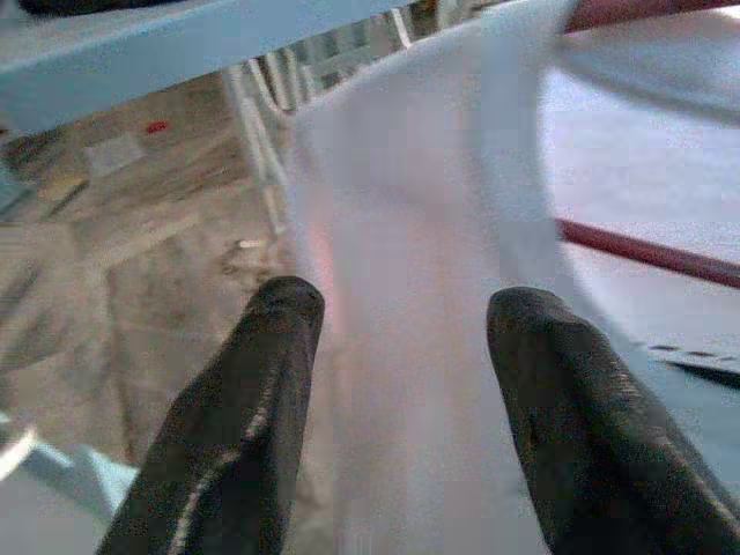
Query: I need to know which of pixel x=267, y=419 and pixel x=265, y=137 is farther from the camera. Reply in plain English.
Result: Probably pixel x=265, y=137.
Query: How far into the scene is pixel x=142, y=50, counting from the camera? No need to be exact. Reply in plain English.
Result: The depth is 34cm.
Query: ok so pixel x=510, y=407 and pixel x=256, y=365, which one is further away from the camera in this shot
Reply in plain English.
Result: Pixel x=510, y=407 is deeper.
Query: Which is closest to the camera between pixel x=157, y=49 and pixel x=94, y=342? Reply in plain English.
Result: Going with pixel x=157, y=49.
Query: What's the distance between pixel x=267, y=419 and pixel x=265, y=137? No need to be exact. Reply in plain English.
Result: My estimate is 84cm.
